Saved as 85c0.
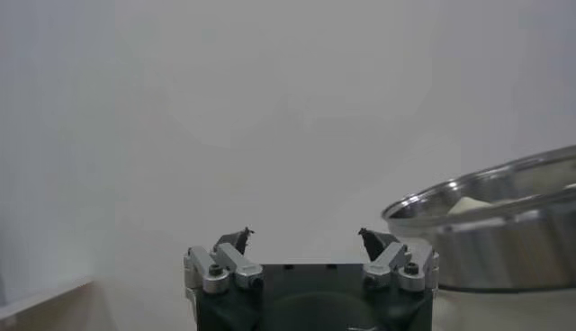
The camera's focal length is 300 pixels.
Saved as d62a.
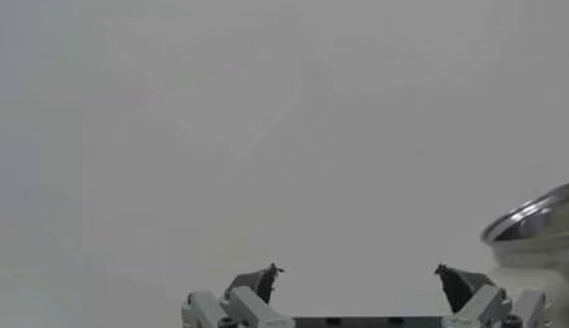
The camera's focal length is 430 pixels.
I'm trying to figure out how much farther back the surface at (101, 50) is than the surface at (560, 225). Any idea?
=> 25.2 cm.
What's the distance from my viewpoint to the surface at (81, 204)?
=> 64.6 cm.
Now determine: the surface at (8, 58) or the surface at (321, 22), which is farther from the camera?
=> The surface at (8, 58).
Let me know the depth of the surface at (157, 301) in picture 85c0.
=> 62.8 cm.
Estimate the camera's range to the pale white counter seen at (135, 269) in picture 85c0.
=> 63.0 cm.
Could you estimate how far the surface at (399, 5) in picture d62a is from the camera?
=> 56.3 cm.
